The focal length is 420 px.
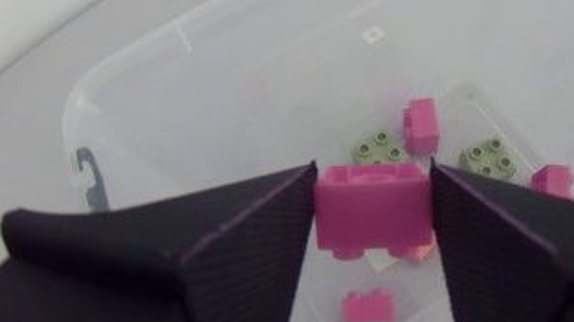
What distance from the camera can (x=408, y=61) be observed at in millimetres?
260

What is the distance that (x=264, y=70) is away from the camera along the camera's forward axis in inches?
8.49

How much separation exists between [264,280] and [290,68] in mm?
164

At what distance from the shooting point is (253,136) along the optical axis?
0.826 ft

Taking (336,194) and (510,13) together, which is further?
(510,13)

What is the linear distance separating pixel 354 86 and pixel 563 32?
14.0 cm

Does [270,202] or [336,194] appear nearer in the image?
[270,202]

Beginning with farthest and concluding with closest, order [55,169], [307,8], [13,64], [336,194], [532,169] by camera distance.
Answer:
[13,64] > [55,169] > [532,169] > [307,8] > [336,194]

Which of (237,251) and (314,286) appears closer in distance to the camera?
(237,251)

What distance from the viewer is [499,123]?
30.4cm

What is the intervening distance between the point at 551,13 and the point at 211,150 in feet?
0.740

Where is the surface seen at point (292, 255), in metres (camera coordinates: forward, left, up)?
(0.092, -0.001, -0.021)

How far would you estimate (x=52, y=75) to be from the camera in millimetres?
444

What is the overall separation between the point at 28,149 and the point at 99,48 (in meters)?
0.145

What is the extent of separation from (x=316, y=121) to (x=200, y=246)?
220 millimetres

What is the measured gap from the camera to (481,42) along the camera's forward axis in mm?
281

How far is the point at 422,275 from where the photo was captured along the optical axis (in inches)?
10.97

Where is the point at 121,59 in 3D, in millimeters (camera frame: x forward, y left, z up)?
(180, 79, 43)

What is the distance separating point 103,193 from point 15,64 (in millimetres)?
438

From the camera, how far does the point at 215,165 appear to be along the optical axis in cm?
25.7

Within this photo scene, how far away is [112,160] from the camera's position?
0.190 m

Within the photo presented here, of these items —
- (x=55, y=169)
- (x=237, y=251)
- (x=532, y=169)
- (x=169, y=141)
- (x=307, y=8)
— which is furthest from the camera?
(x=55, y=169)

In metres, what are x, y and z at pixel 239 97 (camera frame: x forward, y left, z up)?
(0.223, 0.026, 0.033)
